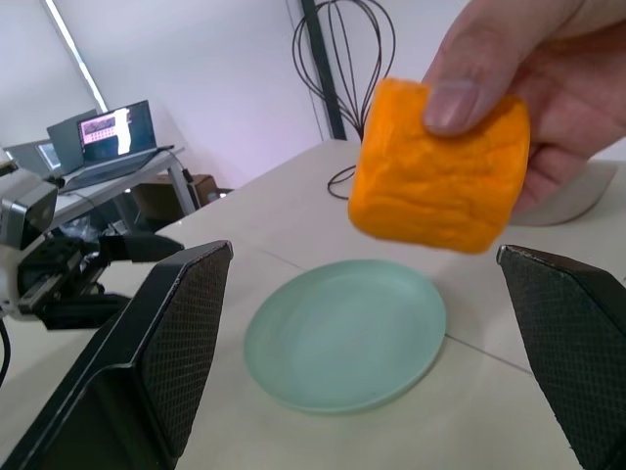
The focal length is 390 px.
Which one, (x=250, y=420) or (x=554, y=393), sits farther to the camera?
(x=250, y=420)

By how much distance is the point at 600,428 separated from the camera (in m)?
0.066

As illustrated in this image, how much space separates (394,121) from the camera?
4.96 inches

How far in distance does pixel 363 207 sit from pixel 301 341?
0.272m

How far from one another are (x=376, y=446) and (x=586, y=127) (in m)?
0.239

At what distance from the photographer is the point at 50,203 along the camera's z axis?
0.933ft

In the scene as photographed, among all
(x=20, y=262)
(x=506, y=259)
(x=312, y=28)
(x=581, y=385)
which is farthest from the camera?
(x=312, y=28)

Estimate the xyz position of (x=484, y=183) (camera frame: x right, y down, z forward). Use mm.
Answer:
(57, -16, 124)

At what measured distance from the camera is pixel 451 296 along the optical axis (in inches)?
14.96

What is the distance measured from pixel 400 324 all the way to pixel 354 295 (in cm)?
7.0

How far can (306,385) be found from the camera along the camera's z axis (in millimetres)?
331

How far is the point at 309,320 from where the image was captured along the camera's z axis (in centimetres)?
40.5

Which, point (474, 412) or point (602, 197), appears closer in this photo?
point (474, 412)

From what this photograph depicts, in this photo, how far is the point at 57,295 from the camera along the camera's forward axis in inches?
11.17

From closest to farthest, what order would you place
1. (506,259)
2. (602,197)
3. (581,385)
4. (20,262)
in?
(581,385)
(506,259)
(20,262)
(602,197)

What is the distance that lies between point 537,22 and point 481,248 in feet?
0.239

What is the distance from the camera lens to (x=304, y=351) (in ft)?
1.207

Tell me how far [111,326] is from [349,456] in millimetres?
261

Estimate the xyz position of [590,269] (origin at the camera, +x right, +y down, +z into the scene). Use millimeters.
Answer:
(56, 7, 76)

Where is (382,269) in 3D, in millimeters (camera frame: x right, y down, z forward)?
(83, 39, 427)

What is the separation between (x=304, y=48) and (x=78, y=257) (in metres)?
0.784

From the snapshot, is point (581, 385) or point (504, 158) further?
point (504, 158)

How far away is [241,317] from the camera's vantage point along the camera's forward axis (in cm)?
44.6
